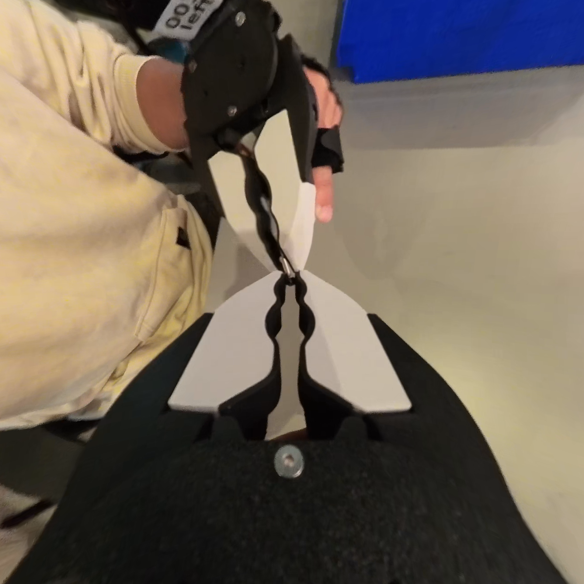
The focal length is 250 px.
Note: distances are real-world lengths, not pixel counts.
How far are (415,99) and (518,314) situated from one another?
0.265 metres

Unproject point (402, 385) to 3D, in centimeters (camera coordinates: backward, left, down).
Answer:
(-6.9, -3.1, 2.6)

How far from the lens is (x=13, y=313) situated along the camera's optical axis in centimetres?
25.9

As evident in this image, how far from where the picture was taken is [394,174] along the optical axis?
0.922ft

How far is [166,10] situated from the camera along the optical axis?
4.74 inches

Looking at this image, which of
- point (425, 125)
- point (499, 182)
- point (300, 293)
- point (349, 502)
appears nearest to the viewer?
point (349, 502)

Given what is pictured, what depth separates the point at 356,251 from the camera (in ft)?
0.906

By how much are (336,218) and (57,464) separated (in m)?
0.525

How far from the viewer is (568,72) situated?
0.257m

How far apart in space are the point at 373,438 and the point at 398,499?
0.051ft

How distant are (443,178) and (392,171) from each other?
0.178ft

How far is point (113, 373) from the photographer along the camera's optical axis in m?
0.414

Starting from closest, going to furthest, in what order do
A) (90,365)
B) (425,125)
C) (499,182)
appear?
(499,182)
(425,125)
(90,365)

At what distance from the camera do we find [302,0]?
1.151ft

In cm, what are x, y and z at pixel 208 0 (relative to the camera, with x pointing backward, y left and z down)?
(-12.7, 4.3, -15.1)

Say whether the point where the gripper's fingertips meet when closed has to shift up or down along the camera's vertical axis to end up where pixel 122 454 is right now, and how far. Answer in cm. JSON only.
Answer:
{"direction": "down", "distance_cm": 4.5}

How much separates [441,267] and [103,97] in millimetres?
460

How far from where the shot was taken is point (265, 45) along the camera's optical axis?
0.130 m

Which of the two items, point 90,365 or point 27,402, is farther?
point 90,365

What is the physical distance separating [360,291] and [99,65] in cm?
41.4

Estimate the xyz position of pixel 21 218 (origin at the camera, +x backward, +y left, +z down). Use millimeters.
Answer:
(-255, 282, -76)

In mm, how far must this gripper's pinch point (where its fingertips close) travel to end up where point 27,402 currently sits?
366

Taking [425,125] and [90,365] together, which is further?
[90,365]

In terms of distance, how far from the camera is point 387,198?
0.278 meters

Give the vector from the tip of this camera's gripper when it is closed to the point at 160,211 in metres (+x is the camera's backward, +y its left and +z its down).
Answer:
(-0.265, 0.219, -0.124)

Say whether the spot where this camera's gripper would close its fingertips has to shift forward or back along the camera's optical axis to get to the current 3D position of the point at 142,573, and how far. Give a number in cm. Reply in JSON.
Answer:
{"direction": "back", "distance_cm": 10.7}

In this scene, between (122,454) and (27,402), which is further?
(27,402)
